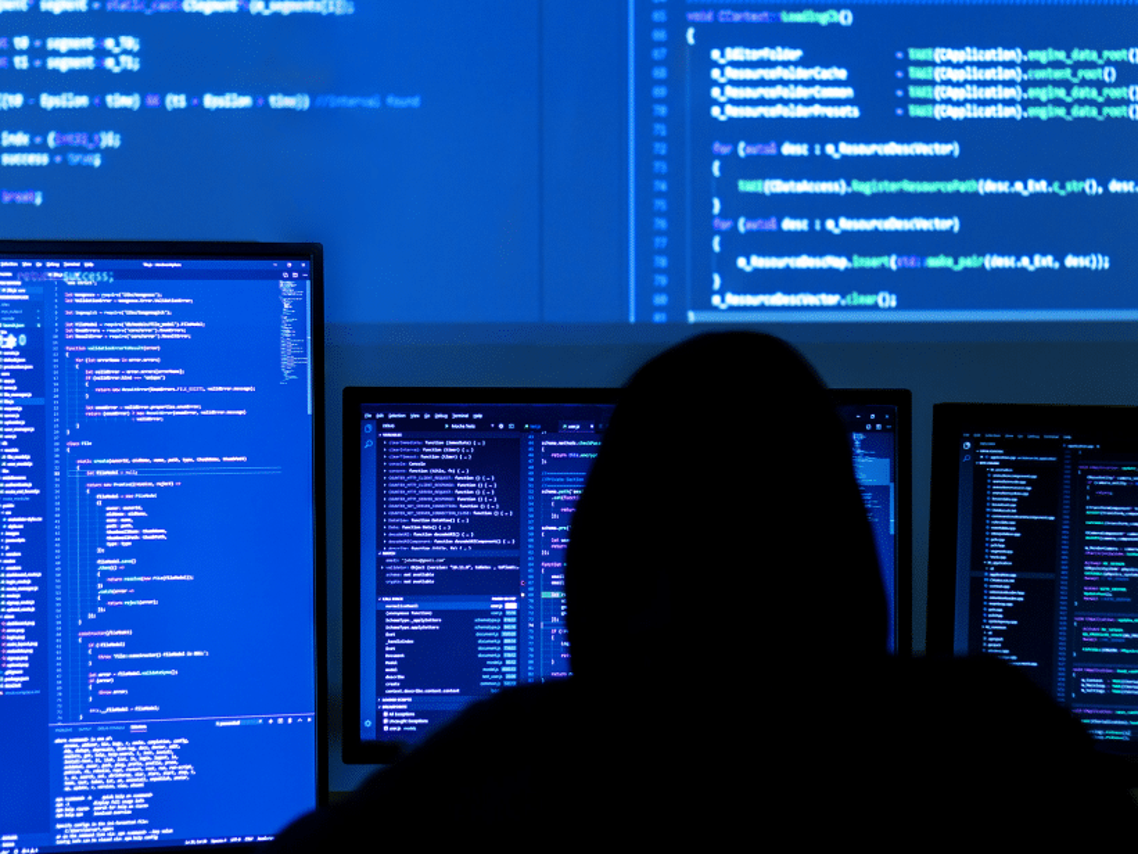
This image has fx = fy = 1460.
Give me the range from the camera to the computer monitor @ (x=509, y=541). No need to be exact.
approximately 140 cm

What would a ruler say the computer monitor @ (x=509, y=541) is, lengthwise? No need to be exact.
approximately 56 cm

